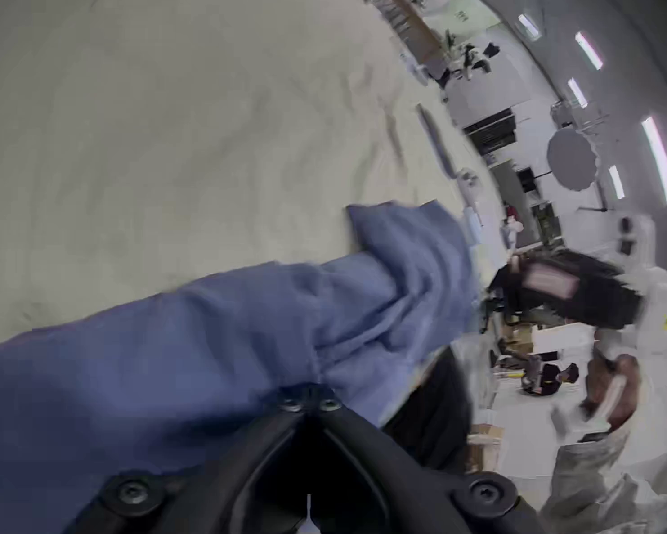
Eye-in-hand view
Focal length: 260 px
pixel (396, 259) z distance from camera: 19.2 centimetres
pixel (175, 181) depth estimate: 10.1 centimetres
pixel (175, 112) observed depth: 10.3 centimetres
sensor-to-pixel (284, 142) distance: 15.9 centimetres
